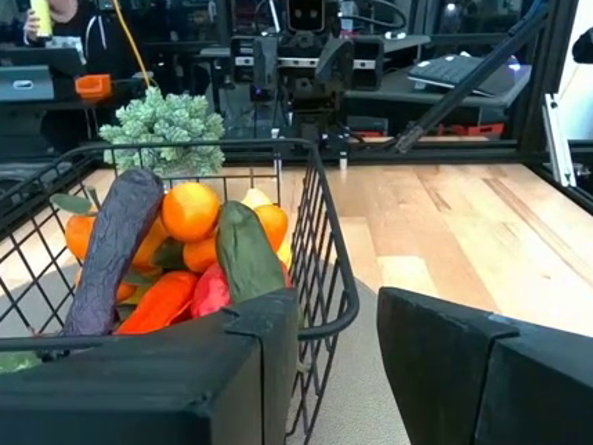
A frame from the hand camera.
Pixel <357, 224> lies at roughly 54.5 centimeters from the camera.
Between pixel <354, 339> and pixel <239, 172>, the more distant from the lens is pixel <239, 172>.
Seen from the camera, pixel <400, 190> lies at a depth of 62.5 centimeters.
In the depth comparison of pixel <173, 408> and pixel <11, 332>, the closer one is pixel <173, 408>.
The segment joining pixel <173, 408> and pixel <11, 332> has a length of 41.5 centimeters.
